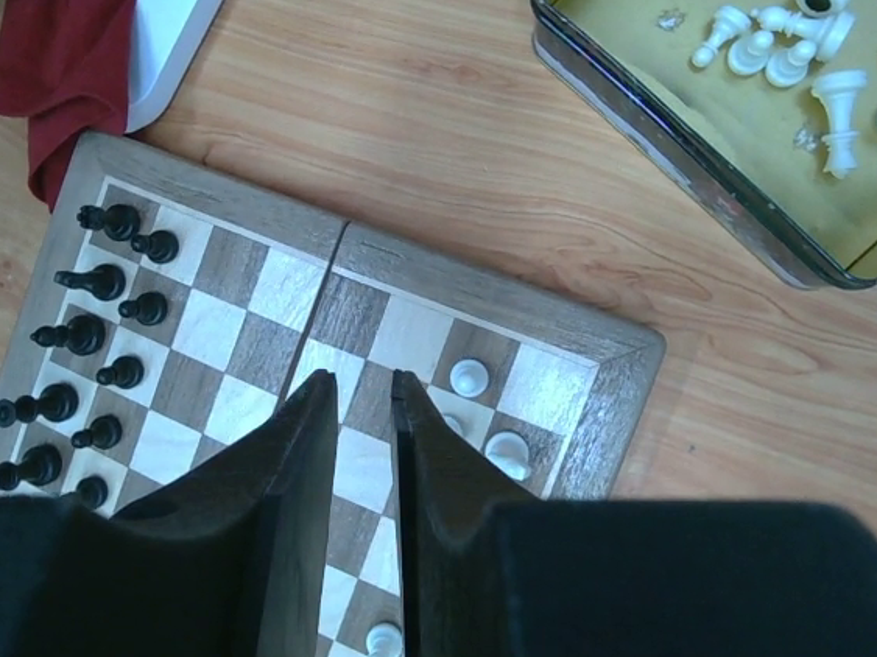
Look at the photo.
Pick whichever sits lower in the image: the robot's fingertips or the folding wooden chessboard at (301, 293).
the robot's fingertips
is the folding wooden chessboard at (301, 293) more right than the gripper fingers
no
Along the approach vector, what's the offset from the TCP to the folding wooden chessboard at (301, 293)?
about 0.115 m
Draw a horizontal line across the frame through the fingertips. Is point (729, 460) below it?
yes
